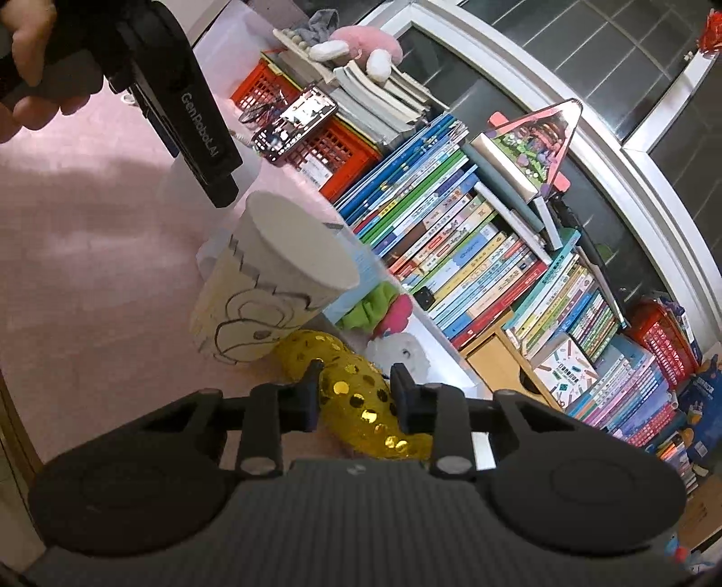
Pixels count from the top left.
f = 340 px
Q1. Checking: how far is the spot at pixel column 475, row 171 from my camera right now? Answer in a sentence.
A1. I'd say 571mm.

Q2. What's the range from the camera to the spot at pixel column 575, row 297? Tell me briefly.
A2. Maybe 568mm.

Q3. Camera distance of the spot at pixel column 511, row 36? Tell me briefly.
A3. Approximately 714mm.

